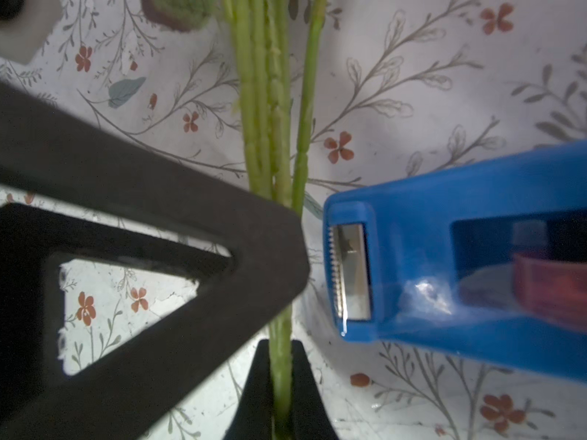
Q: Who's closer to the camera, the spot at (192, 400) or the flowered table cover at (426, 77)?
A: I'd say the flowered table cover at (426, 77).
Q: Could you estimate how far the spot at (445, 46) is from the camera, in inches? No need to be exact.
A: Approximately 4 inches.
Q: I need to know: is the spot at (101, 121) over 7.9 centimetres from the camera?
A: Yes.
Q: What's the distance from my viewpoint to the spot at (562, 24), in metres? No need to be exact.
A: Approximately 0.10 metres.
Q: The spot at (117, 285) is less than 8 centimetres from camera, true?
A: No.
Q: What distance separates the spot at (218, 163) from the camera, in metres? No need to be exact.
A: It's about 0.13 metres away.
